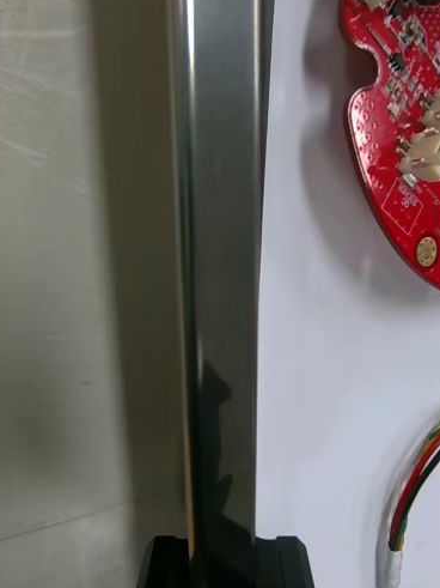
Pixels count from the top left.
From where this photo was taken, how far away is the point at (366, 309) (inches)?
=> Approximately 5.1 in.
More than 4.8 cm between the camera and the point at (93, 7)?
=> Yep
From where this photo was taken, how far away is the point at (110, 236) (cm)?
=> Maybe 9.3 cm.
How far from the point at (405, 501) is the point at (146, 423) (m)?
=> Close to 0.099 m.
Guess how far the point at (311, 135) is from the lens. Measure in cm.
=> Its depth is about 11.1 cm.
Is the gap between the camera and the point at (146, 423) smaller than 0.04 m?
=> Nope
